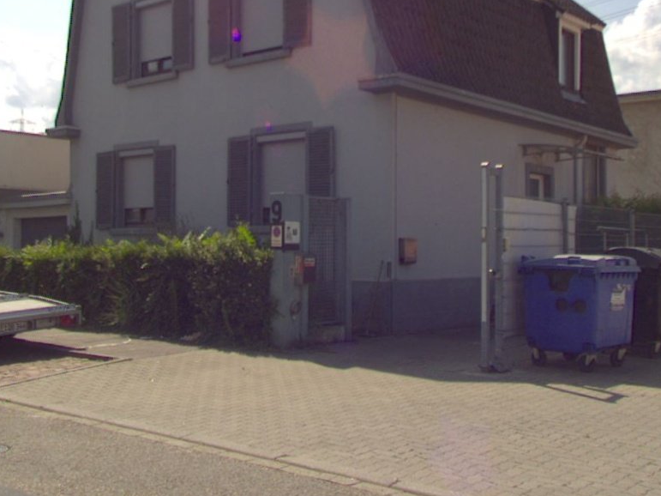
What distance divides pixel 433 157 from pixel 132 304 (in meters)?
5.63

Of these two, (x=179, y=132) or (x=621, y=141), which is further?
(x=621, y=141)

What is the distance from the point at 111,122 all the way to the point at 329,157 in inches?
250

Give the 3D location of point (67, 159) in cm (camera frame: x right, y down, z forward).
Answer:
(-608, -198, 1944)

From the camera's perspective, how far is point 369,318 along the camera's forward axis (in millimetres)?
13945

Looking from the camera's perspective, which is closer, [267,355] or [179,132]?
[267,355]

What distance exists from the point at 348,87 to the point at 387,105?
1204 mm

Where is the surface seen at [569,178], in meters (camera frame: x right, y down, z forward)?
(5.26, -1.49, 19.08)

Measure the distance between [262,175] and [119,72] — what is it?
4.69 metres

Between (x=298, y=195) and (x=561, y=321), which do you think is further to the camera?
(x=298, y=195)

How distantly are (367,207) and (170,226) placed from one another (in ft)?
16.0

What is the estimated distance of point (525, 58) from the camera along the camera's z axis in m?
18.5

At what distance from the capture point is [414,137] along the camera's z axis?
14399mm

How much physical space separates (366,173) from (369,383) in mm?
4108

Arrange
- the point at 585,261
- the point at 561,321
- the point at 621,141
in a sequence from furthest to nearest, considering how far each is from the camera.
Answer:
the point at 621,141
the point at 585,261
the point at 561,321

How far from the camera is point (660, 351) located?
11535mm

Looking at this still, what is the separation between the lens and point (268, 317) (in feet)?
38.2

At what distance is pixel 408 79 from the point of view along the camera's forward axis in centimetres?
1420

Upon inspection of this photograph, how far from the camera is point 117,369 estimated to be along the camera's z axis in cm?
1206

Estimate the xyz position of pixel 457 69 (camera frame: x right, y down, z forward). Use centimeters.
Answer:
(237, -326, 1600)

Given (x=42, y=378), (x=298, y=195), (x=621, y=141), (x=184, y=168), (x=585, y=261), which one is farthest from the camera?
(x=621, y=141)

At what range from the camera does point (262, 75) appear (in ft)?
52.0

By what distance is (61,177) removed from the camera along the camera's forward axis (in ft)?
74.7
